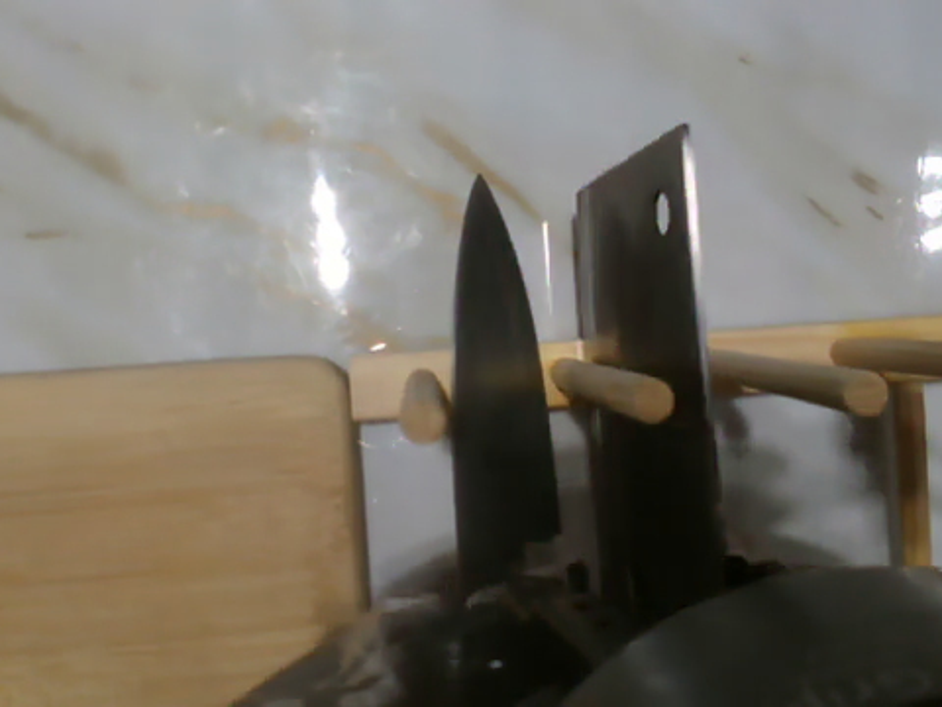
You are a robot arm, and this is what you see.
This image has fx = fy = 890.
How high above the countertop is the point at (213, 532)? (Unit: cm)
1.8
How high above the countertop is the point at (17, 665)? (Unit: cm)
1.8
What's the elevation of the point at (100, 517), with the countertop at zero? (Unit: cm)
1.8
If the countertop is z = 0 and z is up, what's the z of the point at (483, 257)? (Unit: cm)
3.6
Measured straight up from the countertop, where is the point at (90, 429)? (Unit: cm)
1.9
